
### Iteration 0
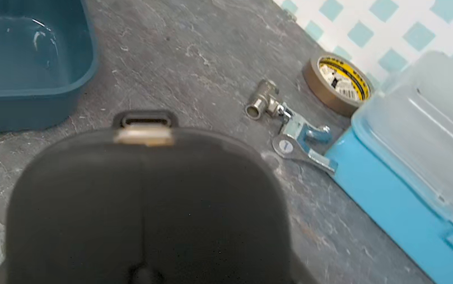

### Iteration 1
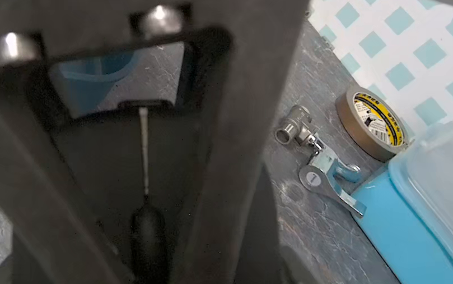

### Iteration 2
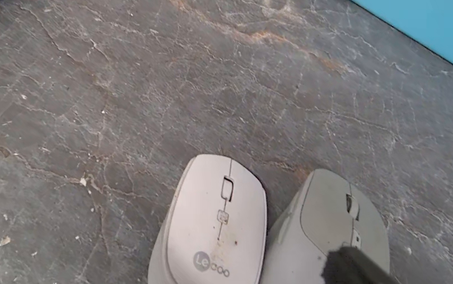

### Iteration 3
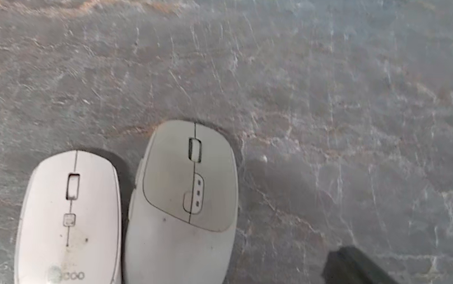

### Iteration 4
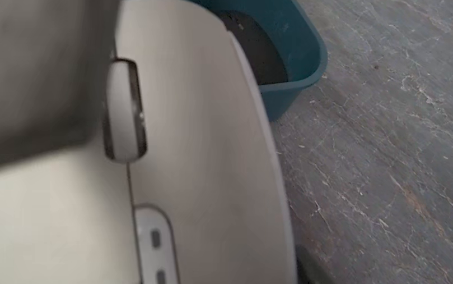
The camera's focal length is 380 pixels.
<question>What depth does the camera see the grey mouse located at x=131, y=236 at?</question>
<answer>around 2.8 in</answer>
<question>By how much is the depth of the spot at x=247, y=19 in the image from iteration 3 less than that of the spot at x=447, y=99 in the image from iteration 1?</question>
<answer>11.6 in</answer>
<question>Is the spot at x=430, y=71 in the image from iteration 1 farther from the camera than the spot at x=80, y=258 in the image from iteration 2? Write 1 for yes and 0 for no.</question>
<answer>1</answer>
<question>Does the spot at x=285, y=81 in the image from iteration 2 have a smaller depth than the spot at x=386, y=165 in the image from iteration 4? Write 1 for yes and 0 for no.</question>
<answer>1</answer>
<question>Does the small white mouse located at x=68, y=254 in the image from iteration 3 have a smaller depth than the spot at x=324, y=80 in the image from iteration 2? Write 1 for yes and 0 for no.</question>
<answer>1</answer>
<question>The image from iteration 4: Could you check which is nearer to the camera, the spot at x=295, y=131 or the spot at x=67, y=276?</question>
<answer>the spot at x=67, y=276</answer>
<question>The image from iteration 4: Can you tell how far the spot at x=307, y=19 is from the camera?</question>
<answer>around 14.2 in</answer>
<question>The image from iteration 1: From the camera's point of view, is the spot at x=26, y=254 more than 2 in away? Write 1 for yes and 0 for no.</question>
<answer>1</answer>
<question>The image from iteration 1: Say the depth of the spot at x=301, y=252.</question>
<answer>around 15.6 in</answer>
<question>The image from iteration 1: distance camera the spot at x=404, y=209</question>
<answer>around 16.7 in</answer>
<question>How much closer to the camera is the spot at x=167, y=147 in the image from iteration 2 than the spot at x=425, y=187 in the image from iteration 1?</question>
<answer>5.3 in</answer>
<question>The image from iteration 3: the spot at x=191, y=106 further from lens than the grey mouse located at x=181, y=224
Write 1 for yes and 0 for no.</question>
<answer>1</answer>
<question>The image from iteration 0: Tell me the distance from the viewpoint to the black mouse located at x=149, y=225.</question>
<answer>around 2.8 in</answer>
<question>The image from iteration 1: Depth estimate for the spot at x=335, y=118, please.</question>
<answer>around 21.8 in</answer>
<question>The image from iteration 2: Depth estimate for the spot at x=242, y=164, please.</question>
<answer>around 11.2 in</answer>
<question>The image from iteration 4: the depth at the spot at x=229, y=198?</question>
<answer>around 3.0 in</answer>
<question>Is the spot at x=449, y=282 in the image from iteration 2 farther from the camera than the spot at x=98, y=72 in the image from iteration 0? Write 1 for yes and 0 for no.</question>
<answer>0</answer>
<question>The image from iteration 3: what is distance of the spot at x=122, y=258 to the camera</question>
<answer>around 9.1 in</answer>
